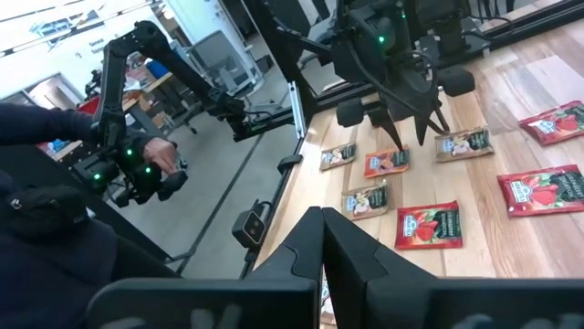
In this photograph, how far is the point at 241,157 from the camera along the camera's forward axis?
2.996 meters

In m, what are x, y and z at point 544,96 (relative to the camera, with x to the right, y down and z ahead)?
(0.377, -0.105, 0.440)

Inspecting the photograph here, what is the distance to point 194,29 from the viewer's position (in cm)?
394.8

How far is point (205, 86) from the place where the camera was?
0.820 m

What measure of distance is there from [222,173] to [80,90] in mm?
2713

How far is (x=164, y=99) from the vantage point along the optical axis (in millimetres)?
4136

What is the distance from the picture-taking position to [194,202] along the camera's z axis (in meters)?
2.713

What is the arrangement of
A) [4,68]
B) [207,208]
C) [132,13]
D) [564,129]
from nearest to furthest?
[564,129] < [207,208] < [4,68] < [132,13]

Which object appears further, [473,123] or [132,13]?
[132,13]

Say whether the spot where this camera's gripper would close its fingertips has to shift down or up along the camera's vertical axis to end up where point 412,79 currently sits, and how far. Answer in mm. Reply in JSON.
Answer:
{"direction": "up", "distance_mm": 125}

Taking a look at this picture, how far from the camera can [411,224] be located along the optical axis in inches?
14.77

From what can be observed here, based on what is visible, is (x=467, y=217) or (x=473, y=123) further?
(x=473, y=123)

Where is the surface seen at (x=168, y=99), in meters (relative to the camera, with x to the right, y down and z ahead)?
(-1.798, -0.962, 4.229)

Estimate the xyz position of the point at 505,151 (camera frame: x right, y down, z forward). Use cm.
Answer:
(28.7, -2.0, 39.7)

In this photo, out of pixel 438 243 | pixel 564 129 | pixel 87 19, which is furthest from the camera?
pixel 87 19

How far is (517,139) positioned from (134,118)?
12.163 feet

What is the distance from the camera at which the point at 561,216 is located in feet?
0.982

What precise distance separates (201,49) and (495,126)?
3.293 m

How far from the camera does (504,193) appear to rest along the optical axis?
1.138 feet

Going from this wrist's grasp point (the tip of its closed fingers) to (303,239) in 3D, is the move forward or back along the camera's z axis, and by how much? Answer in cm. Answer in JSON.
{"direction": "back", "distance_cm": 3.2}

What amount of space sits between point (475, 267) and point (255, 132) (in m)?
0.718

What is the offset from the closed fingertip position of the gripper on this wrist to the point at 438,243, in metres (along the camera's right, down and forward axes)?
(0.157, 0.071, 0.231)

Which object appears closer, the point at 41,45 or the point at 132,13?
the point at 41,45

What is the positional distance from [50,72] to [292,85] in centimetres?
450.4

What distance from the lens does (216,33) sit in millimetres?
3149

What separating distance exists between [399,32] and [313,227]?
35.8 cm

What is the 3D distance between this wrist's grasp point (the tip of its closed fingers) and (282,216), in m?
0.427
